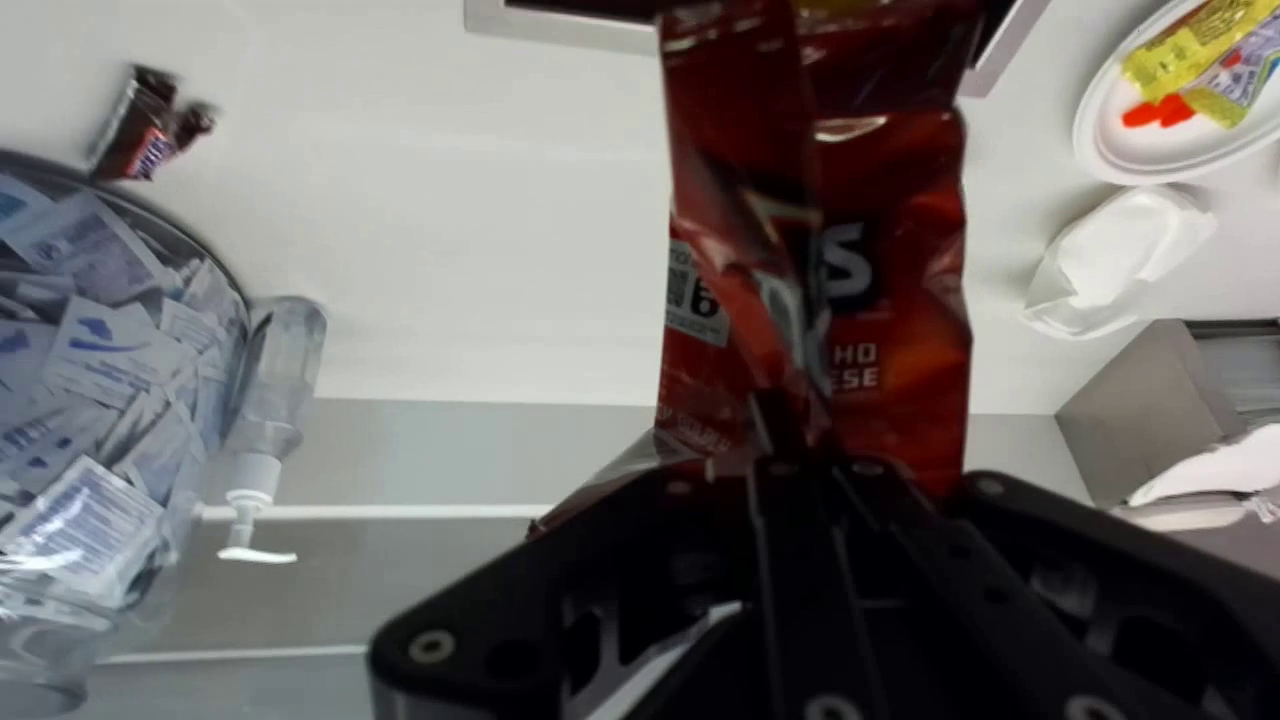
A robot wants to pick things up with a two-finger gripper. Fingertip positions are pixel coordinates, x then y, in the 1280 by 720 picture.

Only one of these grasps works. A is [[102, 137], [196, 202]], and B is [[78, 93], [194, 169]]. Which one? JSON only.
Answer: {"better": "B", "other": "blocked"}

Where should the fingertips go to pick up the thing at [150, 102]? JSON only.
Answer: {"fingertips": [[81, 99], [180, 172]]}

